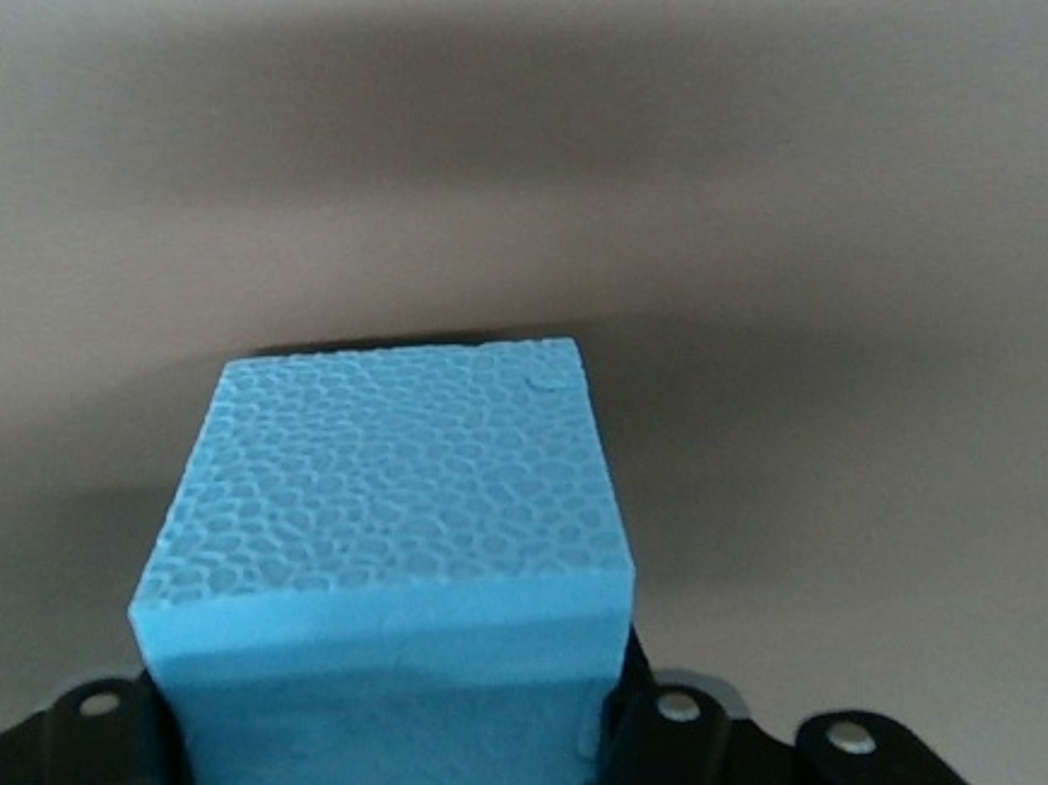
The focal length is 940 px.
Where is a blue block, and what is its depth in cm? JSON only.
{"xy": [381, 612], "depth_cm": 11.5}
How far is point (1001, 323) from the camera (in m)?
0.188
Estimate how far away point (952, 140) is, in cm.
17.2
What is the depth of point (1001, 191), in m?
0.177
